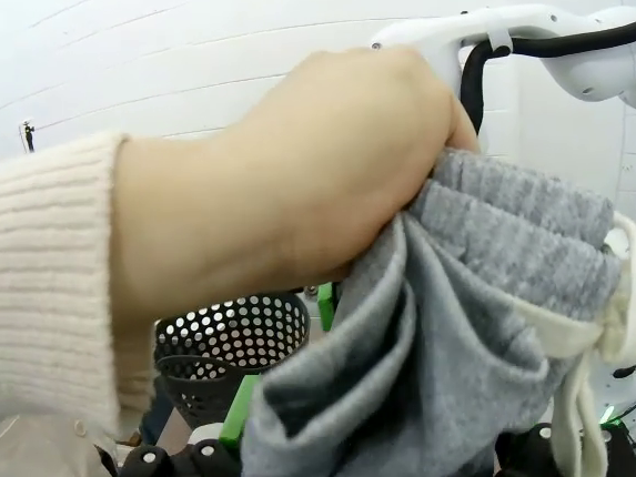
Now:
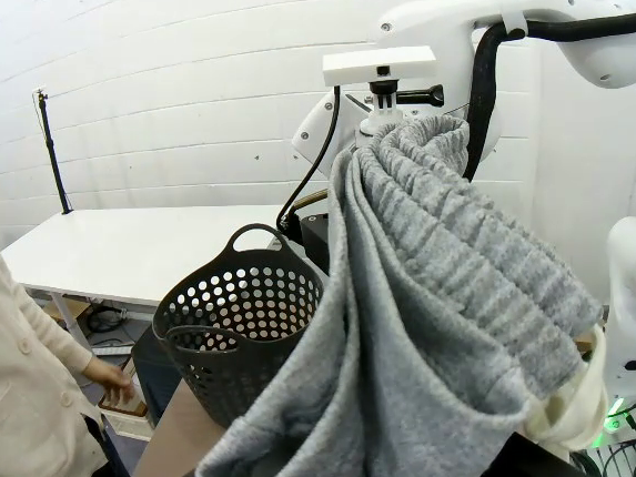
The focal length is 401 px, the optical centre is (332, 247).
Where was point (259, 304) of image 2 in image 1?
[247, 332]
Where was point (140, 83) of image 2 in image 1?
[125, 114]
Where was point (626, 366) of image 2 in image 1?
[614, 374]
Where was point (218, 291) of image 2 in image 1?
[206, 321]
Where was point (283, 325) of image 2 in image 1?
[271, 352]
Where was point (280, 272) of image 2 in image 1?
[266, 300]
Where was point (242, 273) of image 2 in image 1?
[229, 303]
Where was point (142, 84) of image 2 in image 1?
[127, 115]
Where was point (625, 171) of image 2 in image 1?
[607, 182]
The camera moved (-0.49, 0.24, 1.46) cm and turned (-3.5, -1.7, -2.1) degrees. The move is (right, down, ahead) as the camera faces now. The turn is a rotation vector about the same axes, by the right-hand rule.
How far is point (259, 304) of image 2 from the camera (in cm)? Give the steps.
Same point in image 1: (247, 332)
Lens distortion: small
Without the rotation = (247, 332) rotated by (3.5, 1.7, 2.1) degrees = (258, 303)
Disparity in x = 258 - 259 = -1 px, too small to triangulate
Depth ~ 66.5 cm
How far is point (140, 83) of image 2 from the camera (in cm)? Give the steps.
Same point in image 1: (125, 114)
Lens distortion: too large to triangulate
Depth ~ 156.1 cm
